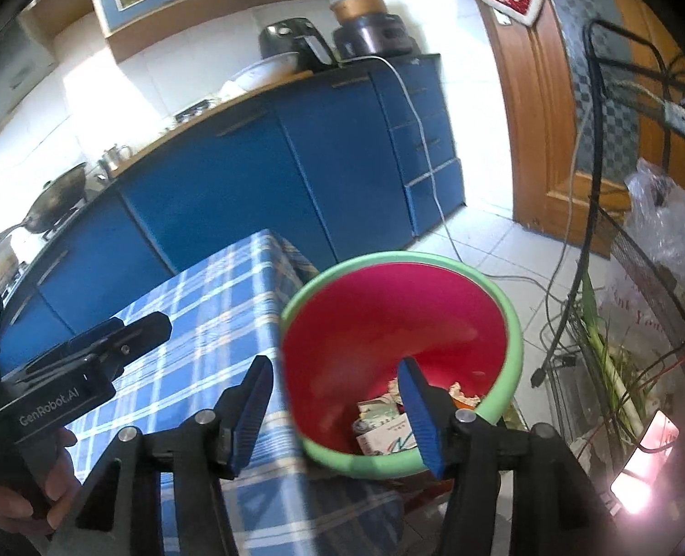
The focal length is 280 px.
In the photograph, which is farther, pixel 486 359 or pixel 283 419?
pixel 486 359

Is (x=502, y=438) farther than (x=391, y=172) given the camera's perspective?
No

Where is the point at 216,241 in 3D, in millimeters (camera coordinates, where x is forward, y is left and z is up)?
(717, 347, 103)

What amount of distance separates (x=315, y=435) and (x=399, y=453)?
0.135 m

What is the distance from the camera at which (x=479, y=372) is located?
0.327 meters

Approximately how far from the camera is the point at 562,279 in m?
0.795

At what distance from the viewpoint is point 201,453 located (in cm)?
5.6

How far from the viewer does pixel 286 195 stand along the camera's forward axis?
78.9 centimetres

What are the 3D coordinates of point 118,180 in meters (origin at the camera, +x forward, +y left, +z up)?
(0.483, 0.535, 0.244)

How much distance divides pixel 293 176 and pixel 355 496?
0.780m

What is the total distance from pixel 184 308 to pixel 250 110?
56.1cm

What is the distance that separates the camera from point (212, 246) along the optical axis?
71.5cm

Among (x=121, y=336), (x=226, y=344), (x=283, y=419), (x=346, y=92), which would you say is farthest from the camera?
(x=346, y=92)

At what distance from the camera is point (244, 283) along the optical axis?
13.65 inches

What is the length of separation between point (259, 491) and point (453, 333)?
0.962ft

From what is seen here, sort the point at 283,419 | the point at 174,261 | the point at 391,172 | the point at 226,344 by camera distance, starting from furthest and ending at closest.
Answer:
the point at 391,172 → the point at 174,261 → the point at 226,344 → the point at 283,419

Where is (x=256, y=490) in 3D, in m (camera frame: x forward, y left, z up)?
(0.142, 0.057, -0.142)

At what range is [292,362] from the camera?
28.2cm

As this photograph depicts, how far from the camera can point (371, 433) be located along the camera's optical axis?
34.9cm

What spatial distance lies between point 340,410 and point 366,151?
811 millimetres

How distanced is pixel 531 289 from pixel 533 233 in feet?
1.159

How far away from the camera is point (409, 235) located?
1175 millimetres

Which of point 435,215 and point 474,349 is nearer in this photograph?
point 474,349
